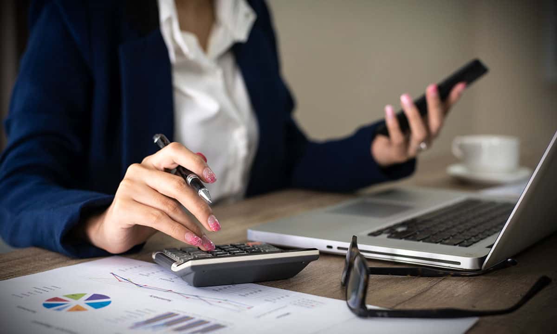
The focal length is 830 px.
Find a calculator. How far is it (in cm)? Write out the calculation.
Position in the image: (234, 262)
Opposite edges: (155, 261), (318, 257)
Size in pixels = sqrt((318 - 155)^2 + (261 - 257)^2) = 163 px
True size ≈ 13.6 cm
Depth = focal length * true size / size in pixels = 830 * 13.6 / 163 = 69.3 cm
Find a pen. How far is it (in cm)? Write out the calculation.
Position in the image: (185, 171)
Opposite edges: (155, 134), (211, 202)
Size in pixels = sqrt((211 - 155)^2 + (202 - 134)^2) = 88 px
True size ≈ 7.9 cm
Depth = focal length * true size / size in pixels = 830 * 7.9 / 88 = 74.5 cm
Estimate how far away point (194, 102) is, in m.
1.096
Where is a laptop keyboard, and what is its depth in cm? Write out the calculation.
Position in the image: (453, 223)
Opposite edges: (368, 234), (510, 214)
Size in pixels = sqrt((510 - 368)^2 + (234 - 214)^2) = 143 px
True size ≈ 14.5 cm
Depth = focal length * true size / size in pixels = 830 * 14.5 / 143 = 84.2 cm
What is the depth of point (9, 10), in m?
1.444
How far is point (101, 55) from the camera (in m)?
0.991
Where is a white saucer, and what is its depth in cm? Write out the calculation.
Position in the image: (488, 176)
Opposite edges: (446, 171), (528, 177)
Size in pixels = sqrt((528 - 446)^2 + (177 - 171)^2) = 82 px
True size ≈ 12.1 cm
Depth = focal length * true size / size in pixels = 830 * 12.1 / 82 = 122.5 cm
